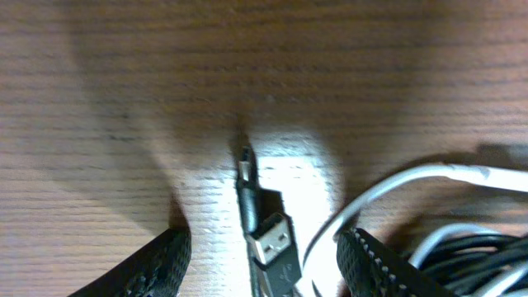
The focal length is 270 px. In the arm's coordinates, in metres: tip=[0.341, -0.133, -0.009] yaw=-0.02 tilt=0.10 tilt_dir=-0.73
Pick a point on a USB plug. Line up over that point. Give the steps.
USB plug: pixel (274, 238)
Going straight down, the gripper lands at: (263, 243)
Gap right in the picture ≈ 0.004 m
Gap up in the picture ≈ 0.008 m
Picture right, in the arm's axes = (cos(yaw), sin(yaw)) = (cos(-0.02), sin(-0.02)) = (1.000, -0.020)
Picture up, in the arm's axes = (-sin(yaw), cos(yaw)) = (0.020, 1.000)
Move = gap right × picture right + gap up × picture up = 0.004 × (1.000, -0.020) + 0.008 × (0.020, 1.000) = (0.004, 0.008) m
Target = tip + move = (0.341, -0.133) + (0.004, 0.008) = (0.345, -0.125) m
Length of the move = √(0.004² + 0.008²) = 0.009 m
Already lined up (within 0.02 m)? 0.009 < 0.02, so yes
